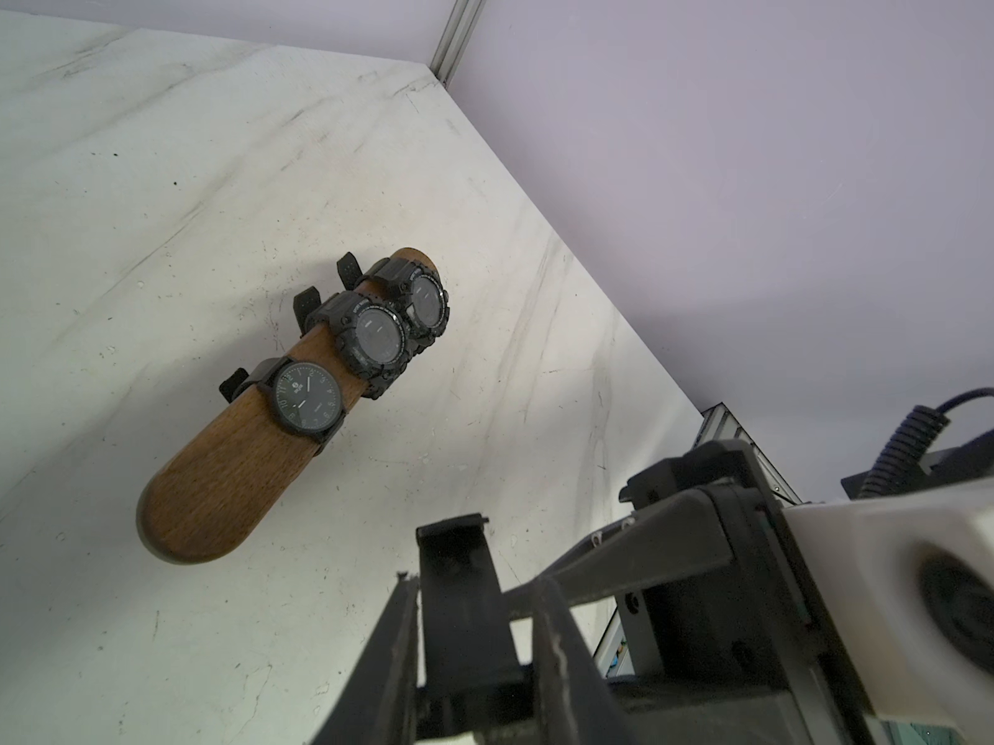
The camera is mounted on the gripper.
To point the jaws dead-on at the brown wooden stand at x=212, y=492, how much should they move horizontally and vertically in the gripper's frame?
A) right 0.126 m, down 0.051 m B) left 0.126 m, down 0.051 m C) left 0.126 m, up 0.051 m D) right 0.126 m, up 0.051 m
B
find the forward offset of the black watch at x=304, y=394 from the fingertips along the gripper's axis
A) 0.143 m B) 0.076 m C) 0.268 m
A
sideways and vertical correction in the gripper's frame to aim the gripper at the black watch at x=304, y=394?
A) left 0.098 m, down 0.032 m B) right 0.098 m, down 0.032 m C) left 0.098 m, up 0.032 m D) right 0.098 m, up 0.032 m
A
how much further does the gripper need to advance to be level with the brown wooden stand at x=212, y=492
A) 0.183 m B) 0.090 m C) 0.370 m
B
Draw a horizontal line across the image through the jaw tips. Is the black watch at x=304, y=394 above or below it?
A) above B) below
A
